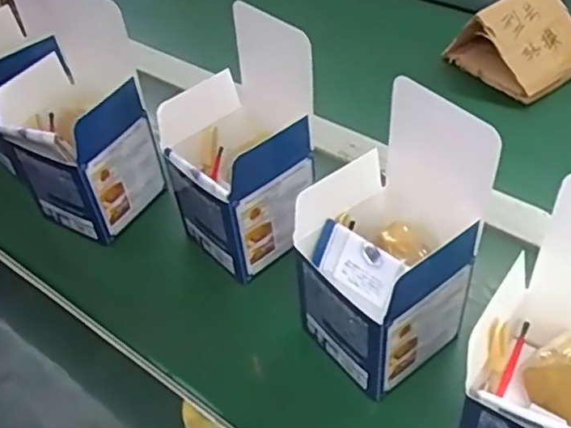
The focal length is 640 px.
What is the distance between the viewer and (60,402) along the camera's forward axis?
0.46 metres

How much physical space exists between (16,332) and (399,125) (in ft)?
1.04

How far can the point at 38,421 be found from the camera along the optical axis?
460mm

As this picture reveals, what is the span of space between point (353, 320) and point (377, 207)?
0.300ft

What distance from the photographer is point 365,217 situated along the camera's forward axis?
0.45 m

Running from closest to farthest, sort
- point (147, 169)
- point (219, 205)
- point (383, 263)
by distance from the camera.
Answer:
point (383, 263), point (219, 205), point (147, 169)

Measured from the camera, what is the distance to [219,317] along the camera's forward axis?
0.49 m

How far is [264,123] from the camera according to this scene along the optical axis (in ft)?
1.58

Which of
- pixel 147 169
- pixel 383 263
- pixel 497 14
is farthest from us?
pixel 497 14

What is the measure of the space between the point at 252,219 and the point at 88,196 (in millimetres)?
133

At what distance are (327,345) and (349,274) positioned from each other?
6.7 cm

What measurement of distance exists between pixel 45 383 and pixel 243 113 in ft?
0.80

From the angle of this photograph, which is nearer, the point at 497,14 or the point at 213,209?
the point at 213,209

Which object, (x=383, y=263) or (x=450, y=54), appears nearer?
(x=383, y=263)

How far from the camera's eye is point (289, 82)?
1.472 feet

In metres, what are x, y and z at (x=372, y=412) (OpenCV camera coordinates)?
(0.058, 0.131, 0.428)

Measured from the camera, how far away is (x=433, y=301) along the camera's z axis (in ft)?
1.28

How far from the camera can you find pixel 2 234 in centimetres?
61.4

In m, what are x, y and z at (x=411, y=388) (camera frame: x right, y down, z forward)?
(0.085, 0.118, 0.435)

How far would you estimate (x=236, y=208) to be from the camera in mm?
449

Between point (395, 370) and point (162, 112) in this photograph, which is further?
point (162, 112)

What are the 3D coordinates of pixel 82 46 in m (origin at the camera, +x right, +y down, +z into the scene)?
(-0.198, -0.163, 0.621)

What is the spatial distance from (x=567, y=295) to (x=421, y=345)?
0.10m
